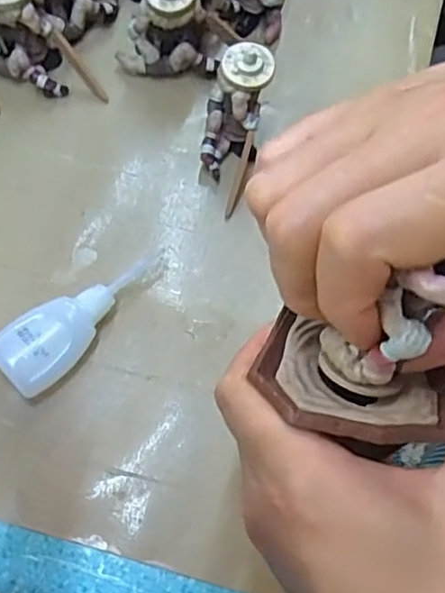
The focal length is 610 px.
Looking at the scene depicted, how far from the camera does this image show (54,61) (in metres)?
0.376

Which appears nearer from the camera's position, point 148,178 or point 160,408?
point 160,408

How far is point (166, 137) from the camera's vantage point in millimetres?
370

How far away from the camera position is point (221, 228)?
1.137ft

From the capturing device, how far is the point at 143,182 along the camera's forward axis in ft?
1.157

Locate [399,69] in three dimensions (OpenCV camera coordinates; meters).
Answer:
(0.107, -0.136, 0.399)

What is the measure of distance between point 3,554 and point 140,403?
3.81 inches

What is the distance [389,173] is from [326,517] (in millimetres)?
93

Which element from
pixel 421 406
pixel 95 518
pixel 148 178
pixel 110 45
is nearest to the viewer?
pixel 421 406

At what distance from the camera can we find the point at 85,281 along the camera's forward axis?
32.4 centimetres

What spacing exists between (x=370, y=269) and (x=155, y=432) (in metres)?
0.174

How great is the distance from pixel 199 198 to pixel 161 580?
206mm

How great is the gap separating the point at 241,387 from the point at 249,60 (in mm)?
193

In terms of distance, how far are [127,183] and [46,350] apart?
113 mm

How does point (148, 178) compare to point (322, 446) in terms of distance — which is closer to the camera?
point (322, 446)

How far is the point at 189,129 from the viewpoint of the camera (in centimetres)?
37.3

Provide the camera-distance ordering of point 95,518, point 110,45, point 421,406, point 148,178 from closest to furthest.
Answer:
point 421,406, point 95,518, point 148,178, point 110,45

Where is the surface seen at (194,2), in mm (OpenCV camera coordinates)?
(-16, -154, 341)

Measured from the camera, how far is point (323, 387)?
0.189 metres

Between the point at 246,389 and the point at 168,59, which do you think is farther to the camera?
the point at 168,59

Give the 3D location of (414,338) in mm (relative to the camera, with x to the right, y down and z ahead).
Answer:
(51, 12, 167)

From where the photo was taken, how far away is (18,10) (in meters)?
0.334

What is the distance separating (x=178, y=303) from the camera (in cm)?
32.4
